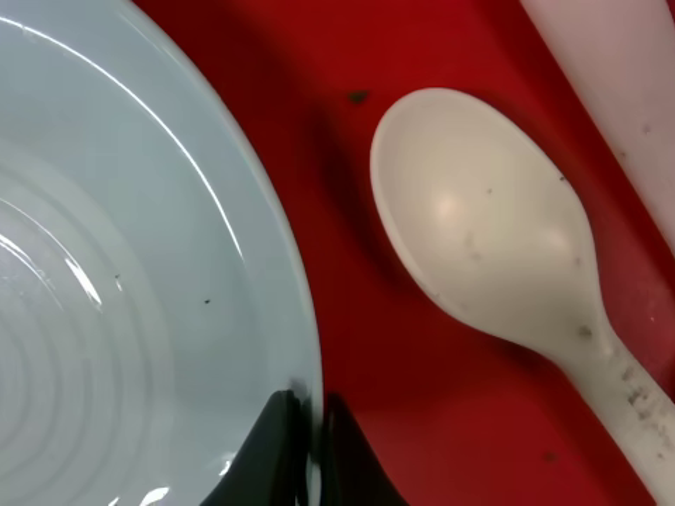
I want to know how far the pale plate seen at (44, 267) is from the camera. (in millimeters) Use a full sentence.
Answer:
The depth of the pale plate seen at (44, 267) is 93mm.
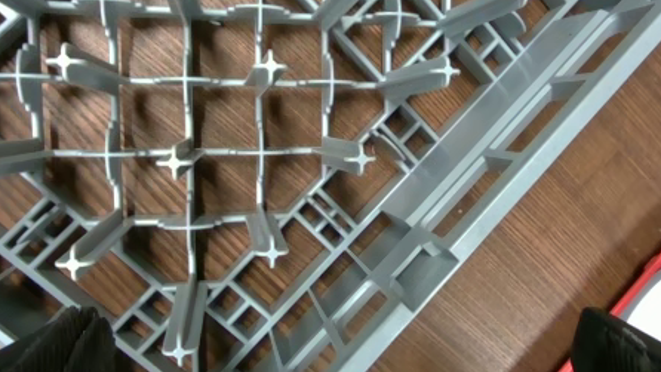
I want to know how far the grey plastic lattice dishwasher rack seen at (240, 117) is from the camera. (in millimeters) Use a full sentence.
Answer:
The depth of the grey plastic lattice dishwasher rack seen at (240, 117) is 277mm.
